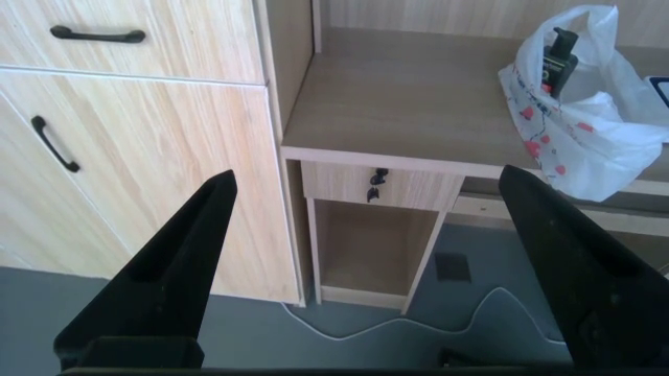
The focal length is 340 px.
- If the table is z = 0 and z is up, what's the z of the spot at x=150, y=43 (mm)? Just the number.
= 165
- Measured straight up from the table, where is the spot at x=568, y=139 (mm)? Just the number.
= 56
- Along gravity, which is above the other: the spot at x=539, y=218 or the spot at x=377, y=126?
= spot at x=539, y=218
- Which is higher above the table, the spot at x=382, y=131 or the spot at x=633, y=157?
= spot at x=633, y=157
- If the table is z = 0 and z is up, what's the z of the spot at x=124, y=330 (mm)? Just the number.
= 326
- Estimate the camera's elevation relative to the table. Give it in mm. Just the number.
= 399
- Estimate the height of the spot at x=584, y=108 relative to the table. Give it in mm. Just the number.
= 106
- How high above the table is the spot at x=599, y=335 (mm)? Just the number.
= 318
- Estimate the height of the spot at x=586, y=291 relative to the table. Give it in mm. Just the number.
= 321
